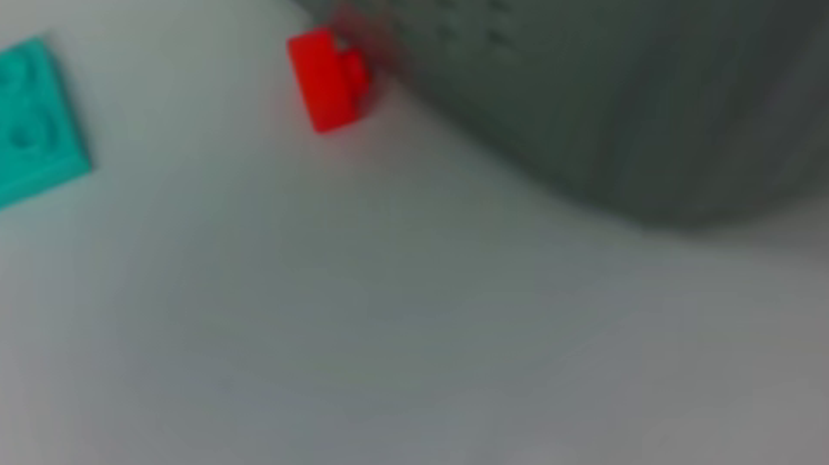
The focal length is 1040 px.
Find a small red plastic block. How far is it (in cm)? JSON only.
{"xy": [334, 75], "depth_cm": 21.3}
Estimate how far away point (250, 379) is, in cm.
20.9
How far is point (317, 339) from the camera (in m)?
0.210
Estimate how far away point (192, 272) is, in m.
0.218
